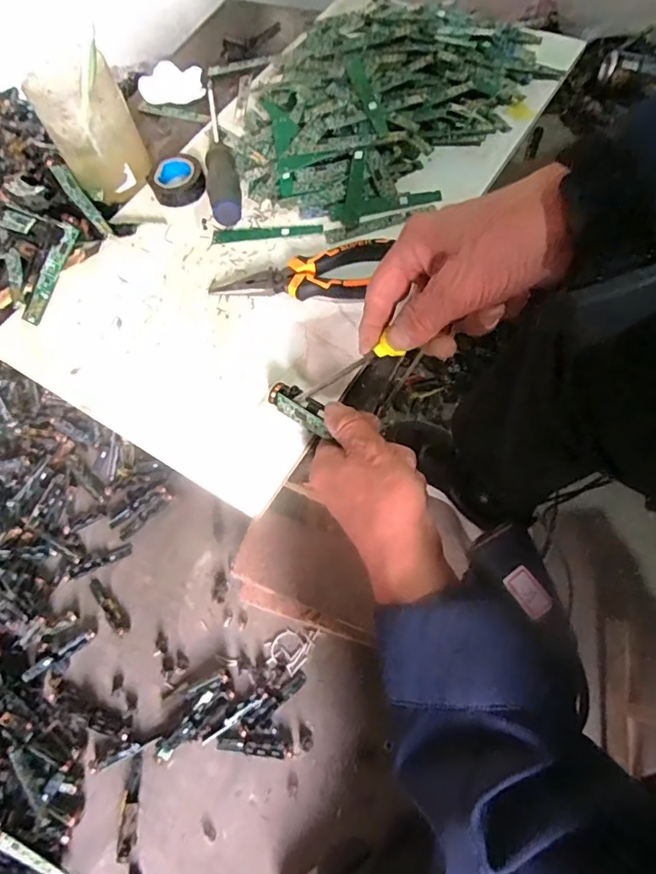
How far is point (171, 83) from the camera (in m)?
0.560
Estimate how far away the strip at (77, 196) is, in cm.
47.4
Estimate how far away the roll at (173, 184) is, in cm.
49.3
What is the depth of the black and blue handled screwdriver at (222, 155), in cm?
49.3
